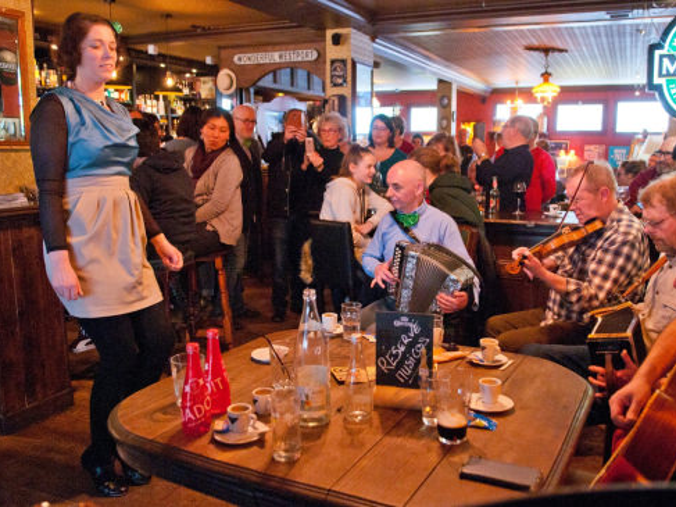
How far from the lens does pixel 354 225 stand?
405 centimetres

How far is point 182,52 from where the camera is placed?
10405mm

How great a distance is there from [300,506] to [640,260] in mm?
2009

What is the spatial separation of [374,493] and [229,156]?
330cm

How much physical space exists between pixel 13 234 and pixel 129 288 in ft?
3.75

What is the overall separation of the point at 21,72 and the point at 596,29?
7731 millimetres

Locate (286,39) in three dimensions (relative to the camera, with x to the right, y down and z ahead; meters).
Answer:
(-0.74, -3.08, 8.86)

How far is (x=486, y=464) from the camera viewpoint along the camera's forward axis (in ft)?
4.21

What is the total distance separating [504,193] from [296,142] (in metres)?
1.79

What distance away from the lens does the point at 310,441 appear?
144cm

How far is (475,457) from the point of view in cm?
132

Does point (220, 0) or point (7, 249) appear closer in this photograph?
point (7, 249)

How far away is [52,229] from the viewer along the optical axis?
214cm

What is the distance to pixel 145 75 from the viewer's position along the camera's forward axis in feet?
32.3

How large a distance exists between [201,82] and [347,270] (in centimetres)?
735

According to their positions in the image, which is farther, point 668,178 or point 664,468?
point 668,178

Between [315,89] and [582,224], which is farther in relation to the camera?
[315,89]

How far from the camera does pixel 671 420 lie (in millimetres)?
1316

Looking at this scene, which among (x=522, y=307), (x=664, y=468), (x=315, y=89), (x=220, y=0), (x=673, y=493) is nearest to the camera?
(x=673, y=493)

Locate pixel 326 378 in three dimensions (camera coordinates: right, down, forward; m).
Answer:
(-0.03, 0.32, 1.56)

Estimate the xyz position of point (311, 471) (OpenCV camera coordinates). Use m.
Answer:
(-0.06, 0.46, 1.30)

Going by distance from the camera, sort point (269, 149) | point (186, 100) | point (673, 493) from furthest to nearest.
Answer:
point (186, 100)
point (269, 149)
point (673, 493)

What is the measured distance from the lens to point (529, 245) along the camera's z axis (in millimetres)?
4342
